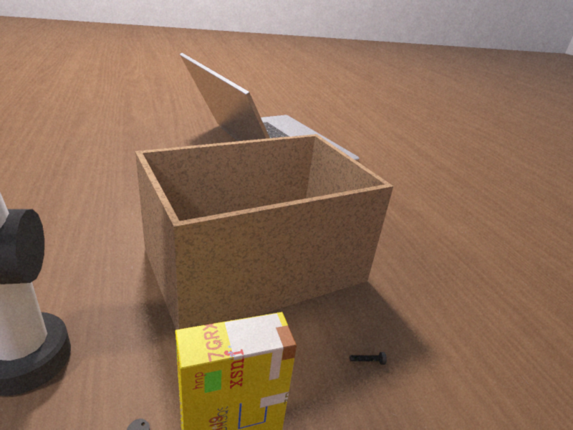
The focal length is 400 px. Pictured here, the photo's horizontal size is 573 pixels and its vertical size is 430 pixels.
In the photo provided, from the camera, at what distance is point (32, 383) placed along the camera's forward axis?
1.383 feet

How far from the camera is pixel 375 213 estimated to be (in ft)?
1.851

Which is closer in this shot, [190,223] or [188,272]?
[190,223]

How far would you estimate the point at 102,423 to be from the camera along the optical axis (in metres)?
0.407

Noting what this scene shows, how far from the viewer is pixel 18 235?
0.355 m

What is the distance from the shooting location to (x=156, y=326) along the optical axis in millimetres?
519

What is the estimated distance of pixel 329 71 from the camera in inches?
77.37

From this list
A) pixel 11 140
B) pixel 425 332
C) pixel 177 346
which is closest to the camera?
pixel 177 346

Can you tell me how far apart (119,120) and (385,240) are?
812mm

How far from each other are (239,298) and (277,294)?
58 mm

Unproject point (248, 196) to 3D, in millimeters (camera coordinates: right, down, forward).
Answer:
(-64, -32, 685)

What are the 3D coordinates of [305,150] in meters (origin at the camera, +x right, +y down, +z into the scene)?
(0.033, -0.111, 0.693)

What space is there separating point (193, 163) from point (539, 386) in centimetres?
54.8

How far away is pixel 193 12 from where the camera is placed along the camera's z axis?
2.616 m

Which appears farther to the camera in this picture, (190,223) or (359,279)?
(359,279)

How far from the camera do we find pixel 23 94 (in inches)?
47.94

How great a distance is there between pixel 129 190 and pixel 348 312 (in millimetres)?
495
